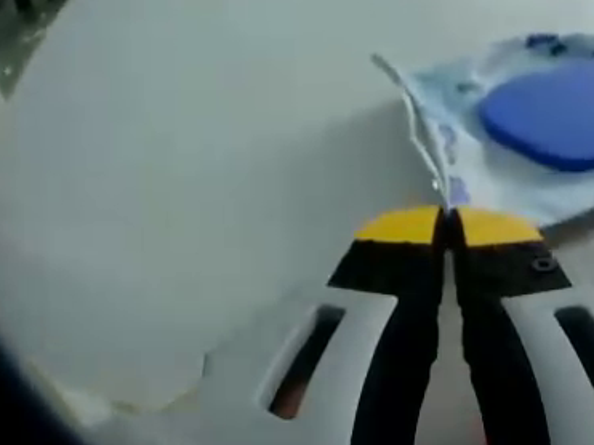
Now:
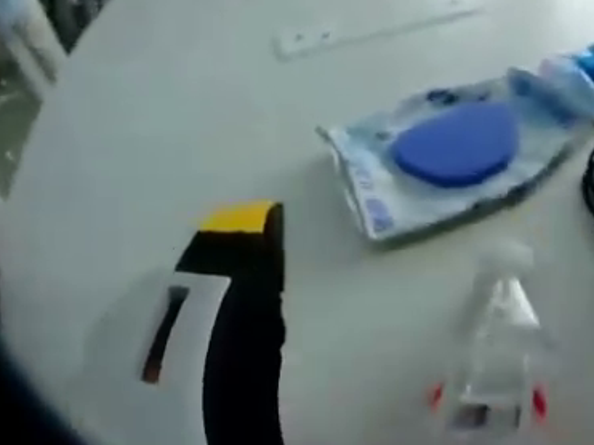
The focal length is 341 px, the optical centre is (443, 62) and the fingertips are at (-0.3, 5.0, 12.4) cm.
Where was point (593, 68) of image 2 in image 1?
out of view
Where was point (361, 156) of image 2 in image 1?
[438, 112]
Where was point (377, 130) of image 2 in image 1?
[459, 80]
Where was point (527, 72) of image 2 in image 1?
out of view
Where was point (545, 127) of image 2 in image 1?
out of view
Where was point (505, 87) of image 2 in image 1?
out of view
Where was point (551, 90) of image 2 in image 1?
out of view
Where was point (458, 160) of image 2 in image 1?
[578, 134]
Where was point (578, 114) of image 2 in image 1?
out of view
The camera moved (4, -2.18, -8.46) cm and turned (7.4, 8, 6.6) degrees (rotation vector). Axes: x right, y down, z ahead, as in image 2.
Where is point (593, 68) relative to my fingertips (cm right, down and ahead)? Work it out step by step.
Match in image 1: out of view, so can't triangulate
Depth by eye ≈ 32.5 cm
Right of the camera ≈ 15.3 cm
Down from the camera ≈ 0.6 cm
Offset = (right, down, depth) - fingertips = (15.3, 0.6, 32.5) - (-0.3, 5.0, 12.4) = (15.6, -4.4, 20.1) cm
Between the fingers? no
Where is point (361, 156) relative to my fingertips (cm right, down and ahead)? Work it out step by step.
Match in image 1: (438, 112)
Lens distortion: too large to triangulate
Depth by eye ≈ 24.7 cm
Right of the camera ≈ -6.3 cm
Down from the camera ≈ 7.1 cm
Offset = (right, down, depth) - fingertips = (-6.3, 7.1, 24.7) - (-0.3, 5.0, 12.4) = (-6.0, 2.1, 12.3) cm
Between the fingers? no
